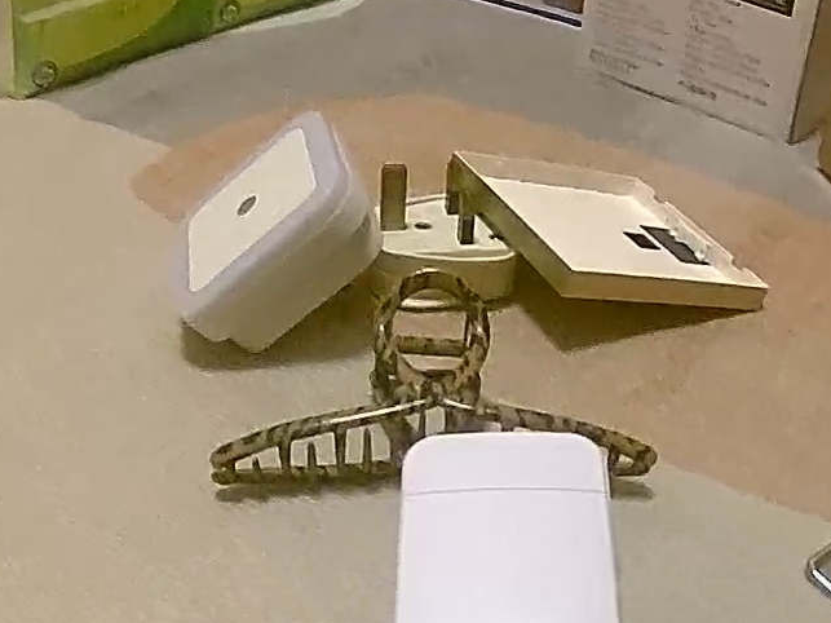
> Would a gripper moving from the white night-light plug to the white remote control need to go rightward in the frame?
yes
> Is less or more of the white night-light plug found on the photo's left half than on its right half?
more
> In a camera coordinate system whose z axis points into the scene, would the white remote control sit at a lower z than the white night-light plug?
yes
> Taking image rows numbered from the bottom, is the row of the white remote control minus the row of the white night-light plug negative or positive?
negative
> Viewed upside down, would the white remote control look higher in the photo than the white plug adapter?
yes
